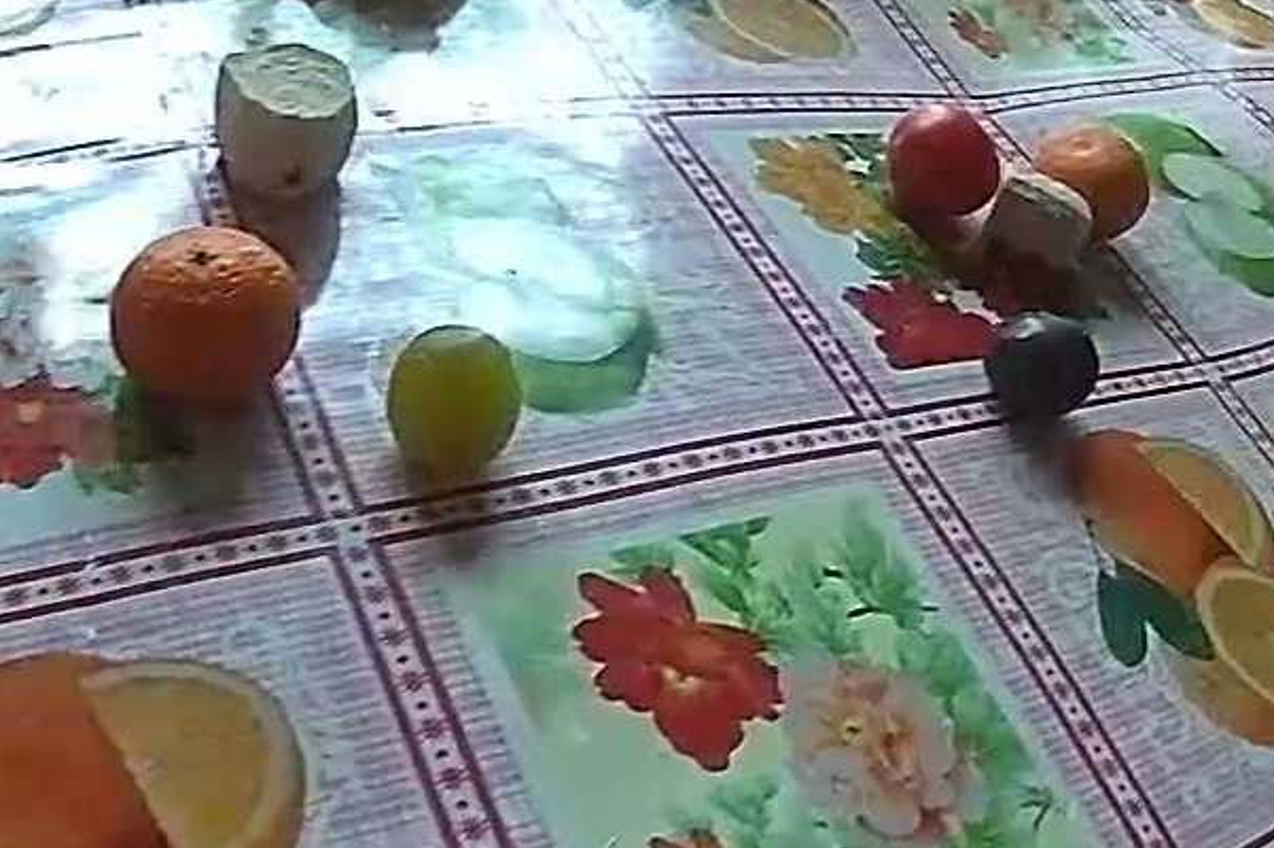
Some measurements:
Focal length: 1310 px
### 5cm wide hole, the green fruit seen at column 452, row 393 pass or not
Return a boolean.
True

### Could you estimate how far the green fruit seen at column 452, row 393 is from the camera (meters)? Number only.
0.238

